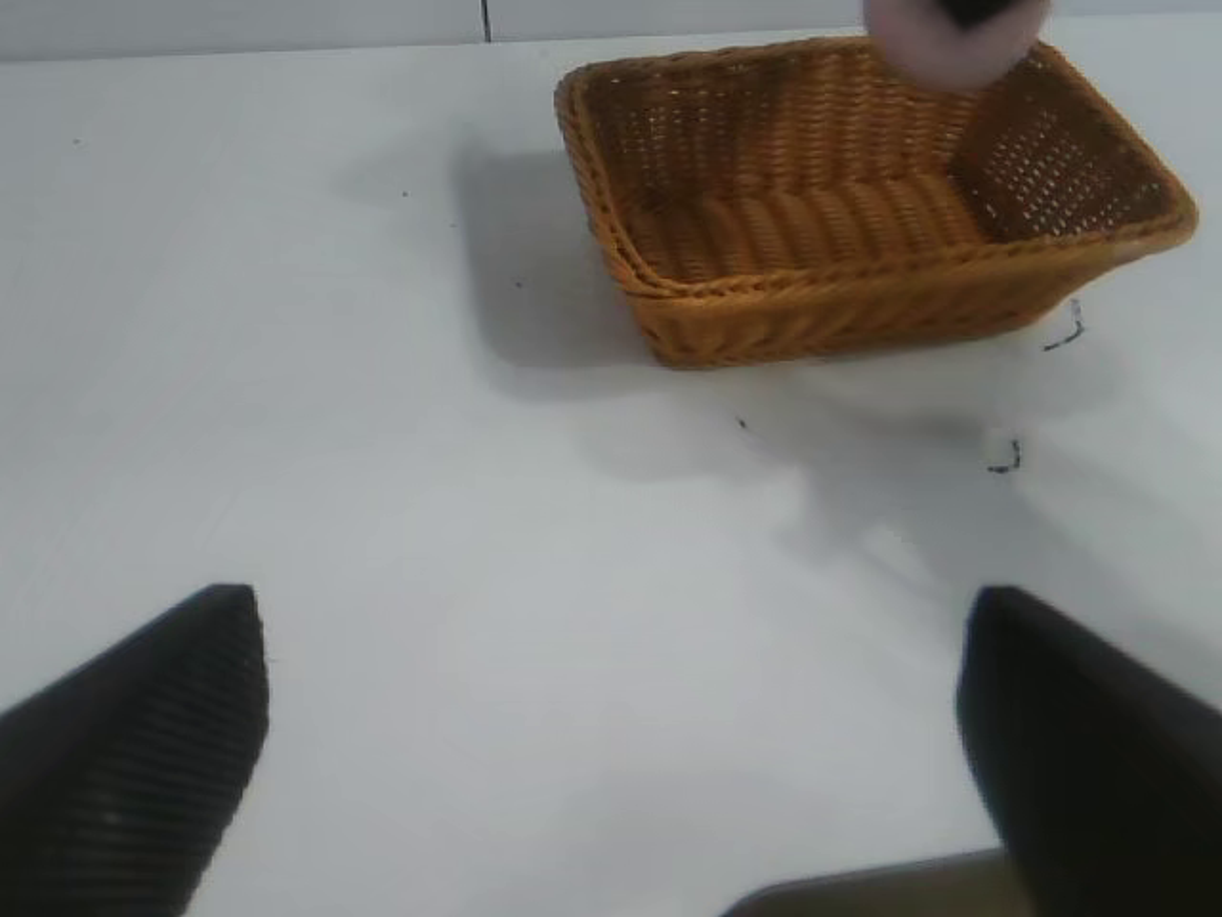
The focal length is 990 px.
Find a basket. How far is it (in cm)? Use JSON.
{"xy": [841, 314], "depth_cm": 42.1}
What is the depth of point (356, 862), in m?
0.321
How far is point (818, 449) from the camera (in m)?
0.435
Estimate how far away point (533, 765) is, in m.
0.343
